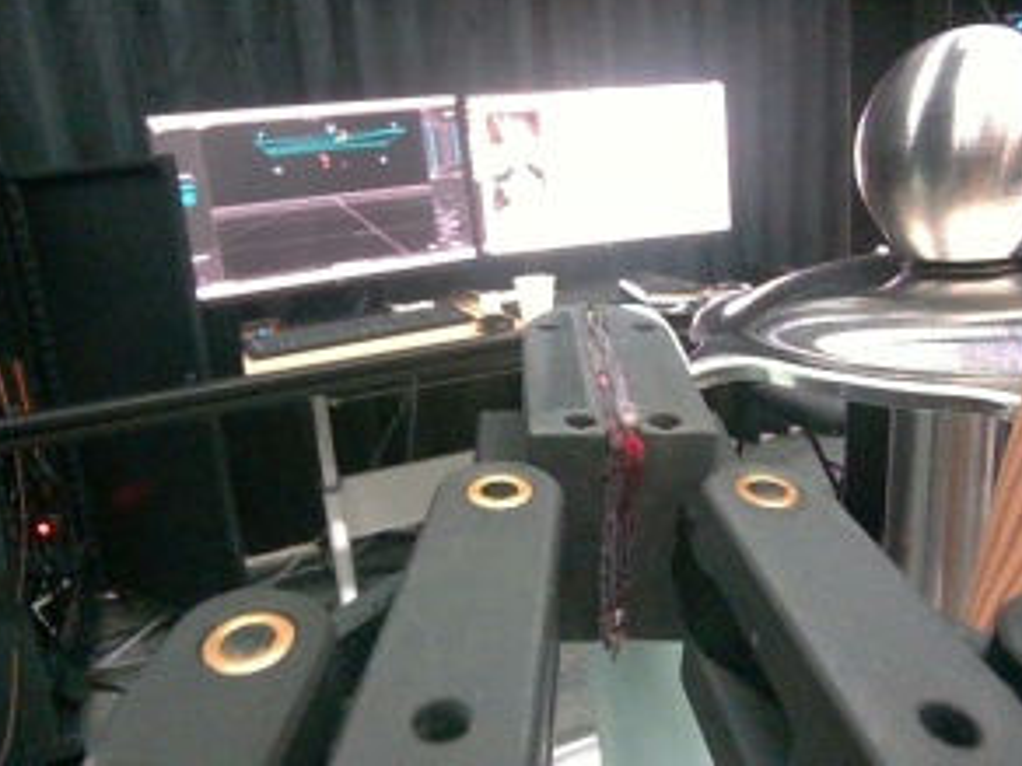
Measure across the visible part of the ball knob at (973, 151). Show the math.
Physical size ≈ 3.5 cm
Edges: (973, 26), (973, 264)
Size in pixels = 264 - 26 = 238 px
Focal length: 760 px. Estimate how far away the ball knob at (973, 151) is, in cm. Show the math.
Depth = focal length * physical size / size in pixels = 760 * 3.5 / 238 = 11.2 cm
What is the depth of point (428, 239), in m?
1.607
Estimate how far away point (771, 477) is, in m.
0.077
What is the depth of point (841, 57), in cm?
239.4
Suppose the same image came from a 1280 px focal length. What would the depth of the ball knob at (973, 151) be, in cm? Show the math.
Depth = focal length * physical size / size in pixels = 1280 * 3.5 / 238 = 18.8 cm
